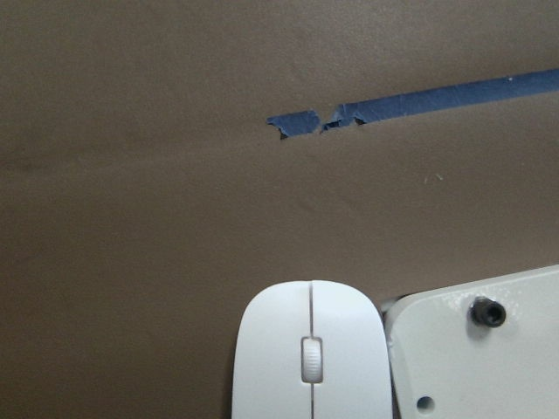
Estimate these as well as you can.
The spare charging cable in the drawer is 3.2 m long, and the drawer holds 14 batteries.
Q1. The mouse at (313, 358) vs the spot at pixel (243, 204): is the first one farther from the camera?
A1. No.

Q2. Give the range difference of the spot at pixel (443, 286) relative to the spot at pixel (253, 346). (in mm) Leave out the unit.
A2. 25

Q3. Could you work out the distance between the mouse at (313, 358) and the white bolted pedestal plate at (475, 344) in mm? Leave out the unit.
A3. 65

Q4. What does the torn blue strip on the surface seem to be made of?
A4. Adhesive tape, like painter's tape

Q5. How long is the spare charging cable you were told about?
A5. The spare charging cable is 3.2 m long.

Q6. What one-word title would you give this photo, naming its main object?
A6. Mouse

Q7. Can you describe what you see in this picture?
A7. A white computer mouse sits next to a white plate with a dark bolt on a brown surface, with a torn strip of blue tape further back.

